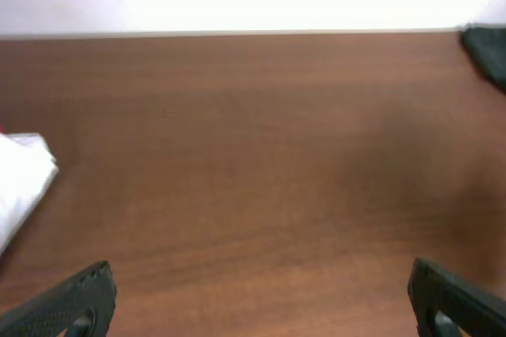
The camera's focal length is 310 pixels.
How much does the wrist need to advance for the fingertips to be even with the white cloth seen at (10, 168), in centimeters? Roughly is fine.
19
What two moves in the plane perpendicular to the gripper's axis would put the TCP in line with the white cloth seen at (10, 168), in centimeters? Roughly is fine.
left 25; down 6
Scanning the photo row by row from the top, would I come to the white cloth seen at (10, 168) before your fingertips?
yes
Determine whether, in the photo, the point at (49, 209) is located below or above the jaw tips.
above
